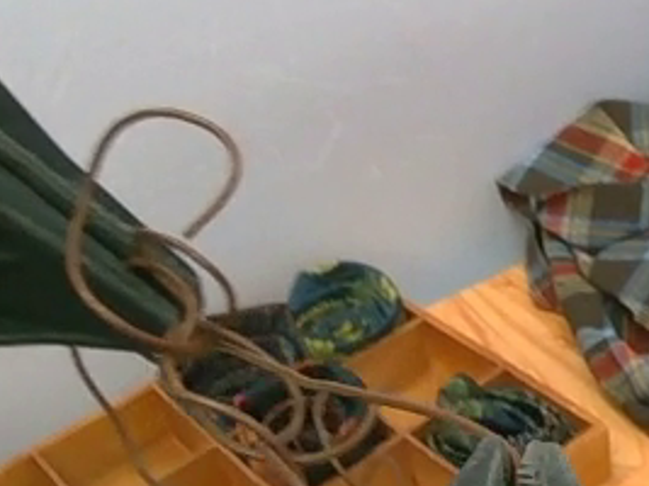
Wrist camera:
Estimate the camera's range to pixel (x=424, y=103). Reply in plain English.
The distance from the camera to pixel (x=424, y=103) is 809 millimeters.
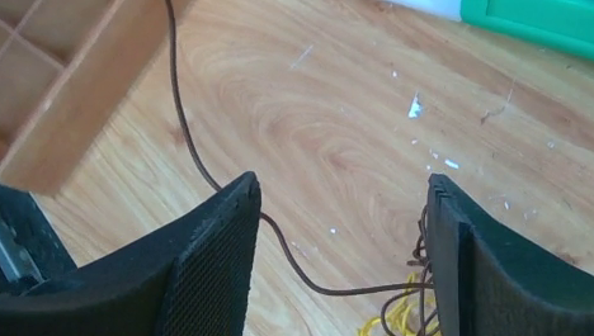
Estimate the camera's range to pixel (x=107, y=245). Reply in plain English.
The distance from the camera to pixel (x=107, y=245) is 403 millimeters.
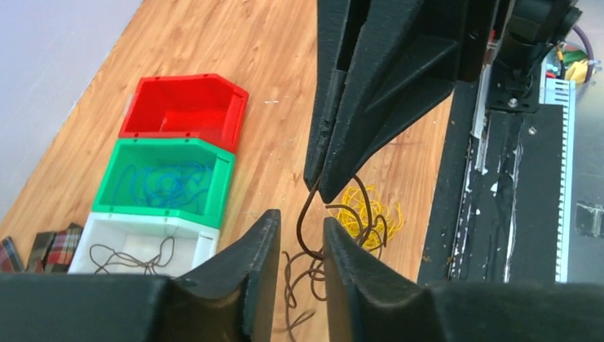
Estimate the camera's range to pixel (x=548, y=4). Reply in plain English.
The distance from the camera to pixel (x=548, y=4) is 429 millimeters.
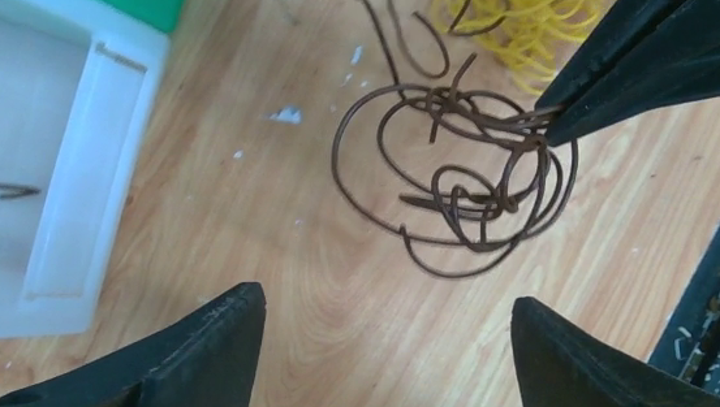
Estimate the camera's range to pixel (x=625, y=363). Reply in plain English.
The distance from the camera to pixel (x=625, y=363) is 94 millimeters.
